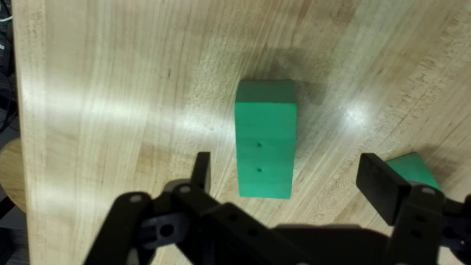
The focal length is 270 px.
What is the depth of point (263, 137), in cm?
17.0
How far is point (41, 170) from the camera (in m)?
0.258
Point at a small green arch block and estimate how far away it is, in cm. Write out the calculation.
Pixel: (266, 155)
Edge pixels: (265, 81), (265, 197)
Apparent span = 197 - 81 = 116 px
Actual span ~ 8.2 cm
Distance = focal length * actual span / apparent span = 270 * 8.2 / 116 = 19.1 cm
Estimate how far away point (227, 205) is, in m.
0.096
